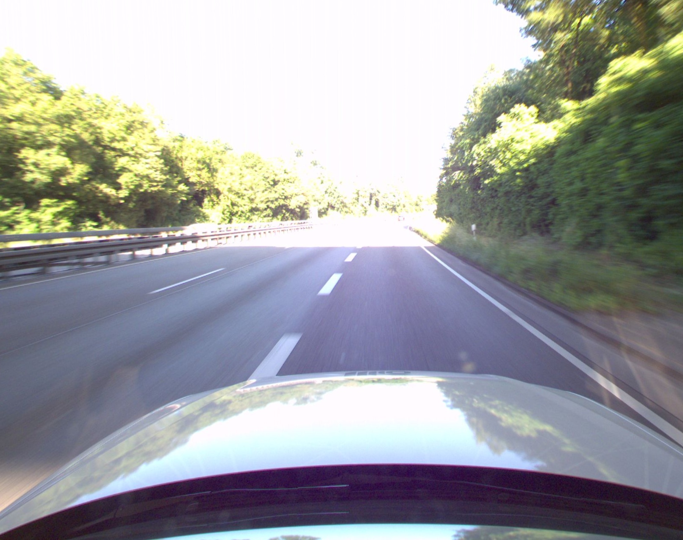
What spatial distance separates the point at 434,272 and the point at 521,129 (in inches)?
480

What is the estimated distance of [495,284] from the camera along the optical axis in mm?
9055

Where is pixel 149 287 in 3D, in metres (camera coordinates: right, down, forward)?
(-4.29, 0.32, 9.76)

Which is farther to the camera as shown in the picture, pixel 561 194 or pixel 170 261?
pixel 170 261

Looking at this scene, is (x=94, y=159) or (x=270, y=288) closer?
(x=270, y=288)

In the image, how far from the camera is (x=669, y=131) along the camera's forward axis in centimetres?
783

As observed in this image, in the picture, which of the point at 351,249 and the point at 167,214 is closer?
the point at 351,249

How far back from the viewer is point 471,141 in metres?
23.6

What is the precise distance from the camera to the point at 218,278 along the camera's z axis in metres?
10.8

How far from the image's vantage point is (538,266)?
7.92m

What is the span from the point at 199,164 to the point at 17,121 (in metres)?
27.3

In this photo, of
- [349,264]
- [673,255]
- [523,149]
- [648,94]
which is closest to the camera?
[673,255]

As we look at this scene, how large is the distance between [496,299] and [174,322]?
540 centimetres

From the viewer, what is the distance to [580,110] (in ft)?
41.0

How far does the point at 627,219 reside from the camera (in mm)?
9575

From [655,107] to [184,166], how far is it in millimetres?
57400

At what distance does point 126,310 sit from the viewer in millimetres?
7307

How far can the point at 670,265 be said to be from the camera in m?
7.65

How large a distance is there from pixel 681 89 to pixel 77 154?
1602 inches

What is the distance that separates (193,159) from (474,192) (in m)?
41.5

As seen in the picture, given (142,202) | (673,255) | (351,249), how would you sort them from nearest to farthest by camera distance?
(673,255) → (351,249) → (142,202)

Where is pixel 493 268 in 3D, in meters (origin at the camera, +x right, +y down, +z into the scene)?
(3.85, -0.07, 10.17)

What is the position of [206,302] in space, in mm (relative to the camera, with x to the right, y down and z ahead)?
(-2450, 550, 7887)
